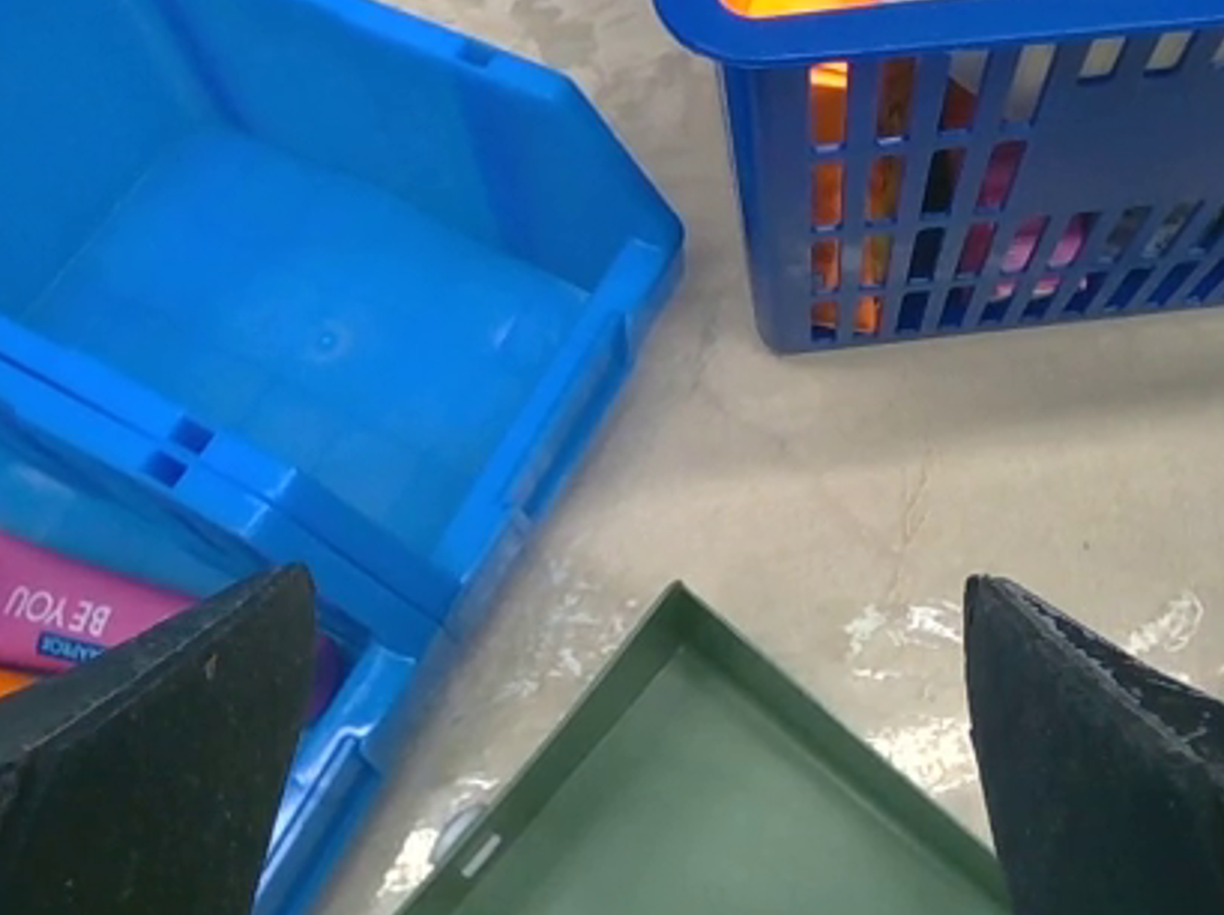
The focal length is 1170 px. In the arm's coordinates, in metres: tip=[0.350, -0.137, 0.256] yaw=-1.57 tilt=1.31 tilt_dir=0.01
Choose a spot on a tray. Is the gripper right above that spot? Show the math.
Tray: at (710, 913)
Where the gripper would land: (697, 839)
Gap right in the image ≈ 0.004 m
Gap up in the image ≈ -0.022 m
Image right, in the arm's axes = (cos(yaw), sin(yaw)) = (cos(-1.57), sin(-1.57)) = (0.001, -1.000)
Image up, in the arm's axes = (-sin(yaw), cos(yaw)) = (1.000, 0.001)
Move = gap right × image right + gap up × image up = 0.004 × (0.001, -1.000) + (-0.022) × (1.000, 0.001) = (-0.022, -0.004) m
Goal = tip + move = (0.350, -0.137) + (-0.022, -0.004) = (0.328, -0.141) m
Distance to move = √((-0.022)² + (-0.004)²) = 0.022 m
Lined up (within 0.02 m)? 0.022 ≥ 0.02, so no
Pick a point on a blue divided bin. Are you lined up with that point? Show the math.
Blue divided bin: at (336, 246)
Where the gripper would land: (697, 839)
Gap right in the image ≈ -0.140 m
Gap up in the image ≈ 0.217 m
Image right, in the arm's axes = (cos(yaw), sin(yaw)) = (cos(-1.57), sin(-1.57)) = (0.001, -1.000)
Image up, in the arm's axes = (-sin(yaw), cos(yaw)) = (1.000, 0.001)
Move = gap right × image right + gap up × image up = -0.140 × (0.001, -1.000) + 0.217 × (1.000, 0.001) = (0.217, 0.140) m
Goal = tip + move = (0.350, -0.137) + (0.217, 0.140) = (0.567, 0.003) m
Distance to move = √(0.217² + 0.140²) = 0.258 m
Lined up (within 0.02 m)? 0.258 ≥ 0.02, so no
